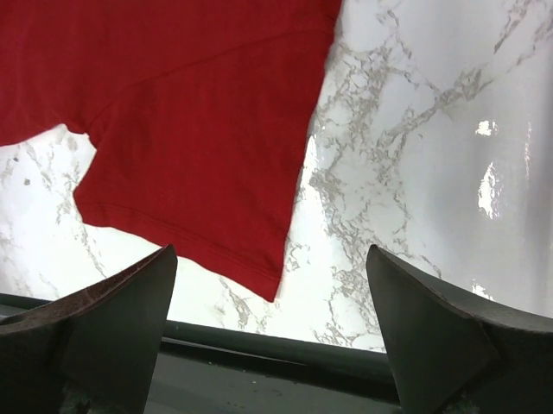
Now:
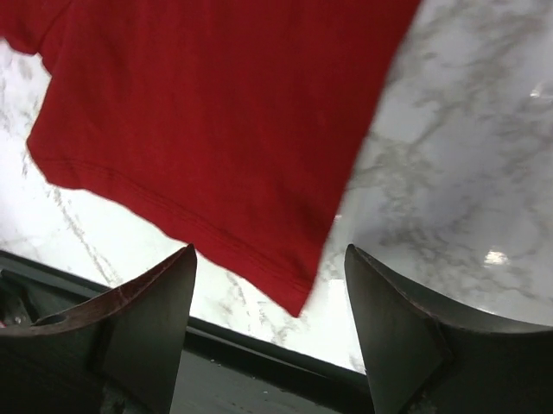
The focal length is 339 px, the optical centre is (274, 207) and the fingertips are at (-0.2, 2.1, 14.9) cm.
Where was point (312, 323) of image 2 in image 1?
[283, 308]
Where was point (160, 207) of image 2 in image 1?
[169, 232]
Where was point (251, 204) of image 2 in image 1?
[235, 221]
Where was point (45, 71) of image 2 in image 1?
[91, 144]
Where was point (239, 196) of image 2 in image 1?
[227, 216]
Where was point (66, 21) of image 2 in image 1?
[112, 111]
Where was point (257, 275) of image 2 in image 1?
[241, 274]
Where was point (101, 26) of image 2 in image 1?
[136, 113]
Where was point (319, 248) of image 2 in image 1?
[282, 246]
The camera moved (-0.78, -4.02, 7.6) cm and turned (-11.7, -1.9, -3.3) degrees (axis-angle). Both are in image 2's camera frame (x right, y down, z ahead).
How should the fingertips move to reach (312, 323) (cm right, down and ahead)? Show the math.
In image 1: (283, 308)
Lens distortion: small
Corrected for the turn = (283, 308) rotated by (11.7, 1.9, 3.3) degrees = (290, 237)
Disparity in y = 237 - 323 = -86 px
Pixels from centre = 237 - 207 = 30 px
Depth = (focal length × move down - pixels from centre × move ahead) / disparity = (339 × (-4.02) - 30 × 7.6) / (-86) = (-1362.78 - 228) / (-86) = -1590.78 / (-86) = 18.5 cm
Right of the camera = (x - centre x) × depth / focal length = (312 - 274) × 18.5 / 339 = 2.1 cm
Down from the camera = (y - centre y) × depth / focal length = (323 - 207) × 18.5 / 339 = 6.3 cm
From the fingertips = (right, down, depth) - fingertips = (2.1, 6.3, 18.5) - (-0.2, 2.1, 14.9) = (2.3, 4.2, 3.6) cm
Between the fingers? no
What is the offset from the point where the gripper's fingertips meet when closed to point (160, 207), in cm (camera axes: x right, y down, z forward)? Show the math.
In image 1: (169, 232)
Lens distortion: small
Corrected for the turn = (169, 232) rotated by (11.7, 1.9, 3.3) degrees = (181, 157)
Disparity in y = 157 - 207 = -50 px
Pixels from centre = 157 - 207 = -50 px
Depth = (focal length × move down - pixels from centre × move ahead) / disparity = (339 × (-4.02) - (-50) × 7.6) / (-50) = (-1362.78 - (-380)) / (-50) = -982.78 / (-50) = 19.7 cm
Right of the camera = (x - centre x) × depth / focal length = (160 - 274) × 19.7 / 339 = -6.6 cm
Down from the camera = (y - centre y) × depth / focal length = (207 - 207) × 19.7 / 339 = 0.0 cm
From the fingertips = (right, down, depth) - fingertips = (-6.6, 0.0, 19.7) - (-0.2, 2.1, 14.9) = (-6.4, -2.1, 4.8) cm
Between the fingers? no
